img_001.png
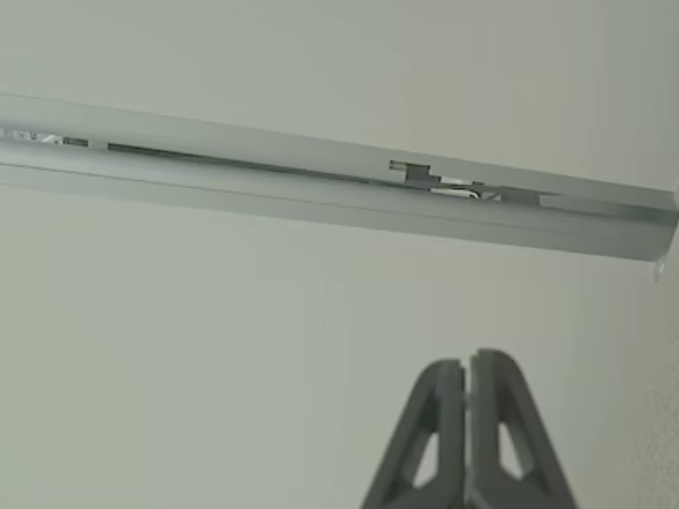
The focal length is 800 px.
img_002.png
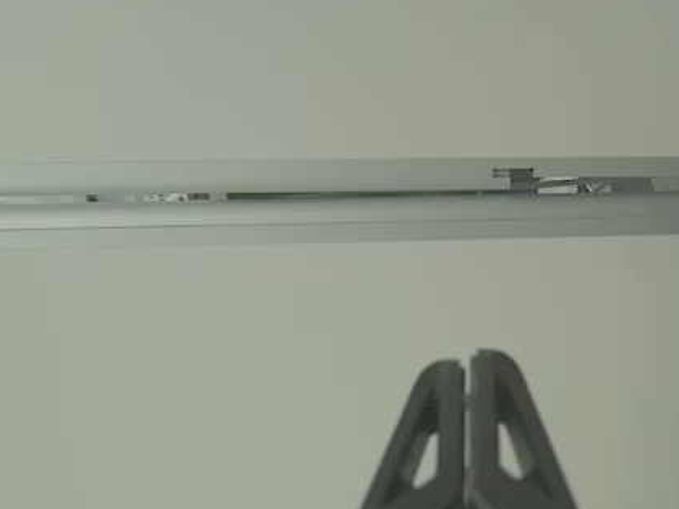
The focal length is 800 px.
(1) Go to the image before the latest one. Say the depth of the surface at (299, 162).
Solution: 69.4 cm
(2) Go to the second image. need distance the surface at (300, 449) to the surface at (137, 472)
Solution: 18.4 cm
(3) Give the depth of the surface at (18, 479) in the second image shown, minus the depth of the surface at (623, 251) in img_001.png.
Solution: 21.0 cm
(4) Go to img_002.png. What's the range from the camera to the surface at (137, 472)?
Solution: 88.4 cm
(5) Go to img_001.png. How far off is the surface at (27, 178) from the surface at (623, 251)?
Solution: 51.3 cm
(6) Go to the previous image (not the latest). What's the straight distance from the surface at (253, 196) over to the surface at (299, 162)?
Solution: 5.0 cm
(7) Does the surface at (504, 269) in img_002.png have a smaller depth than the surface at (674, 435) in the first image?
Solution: No
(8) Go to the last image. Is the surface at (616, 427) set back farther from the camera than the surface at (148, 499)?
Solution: No
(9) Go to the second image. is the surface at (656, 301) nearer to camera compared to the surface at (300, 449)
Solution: Yes
